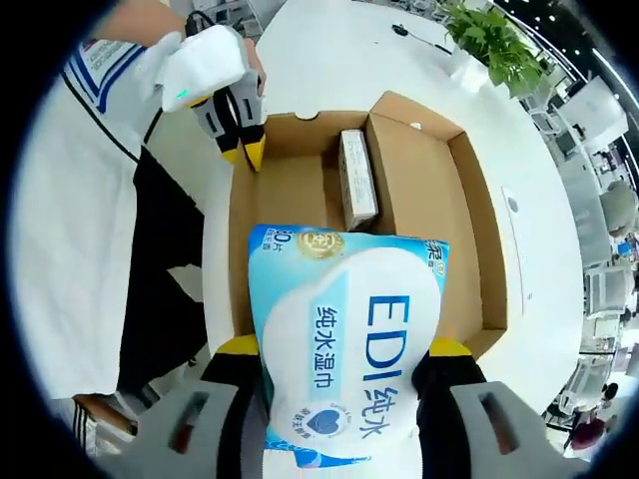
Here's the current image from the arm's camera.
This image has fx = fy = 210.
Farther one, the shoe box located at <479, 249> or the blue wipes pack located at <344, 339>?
The shoe box
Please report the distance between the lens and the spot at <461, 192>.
26.2 centimeters
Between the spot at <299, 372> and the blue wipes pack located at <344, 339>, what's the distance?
2.2 centimeters
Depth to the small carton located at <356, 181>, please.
22.6 centimeters
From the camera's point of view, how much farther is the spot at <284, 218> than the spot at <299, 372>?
20.7 centimeters
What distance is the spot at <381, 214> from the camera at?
21.8 centimeters
